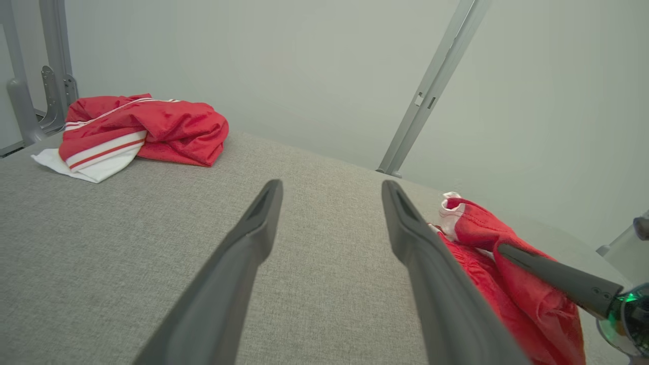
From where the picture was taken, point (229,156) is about 35 cm away.
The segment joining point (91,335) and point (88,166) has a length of 18 cm.
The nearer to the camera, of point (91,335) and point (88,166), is point (91,335).
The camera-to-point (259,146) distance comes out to 40 cm.
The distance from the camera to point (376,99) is 66 cm.
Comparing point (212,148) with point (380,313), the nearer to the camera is point (380,313).
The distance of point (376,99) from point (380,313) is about 55 cm.
